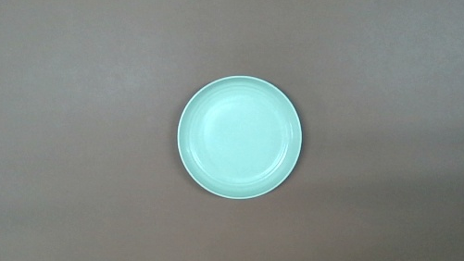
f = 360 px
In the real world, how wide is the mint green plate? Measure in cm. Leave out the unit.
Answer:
19.9
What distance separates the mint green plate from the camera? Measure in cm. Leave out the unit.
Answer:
59.6
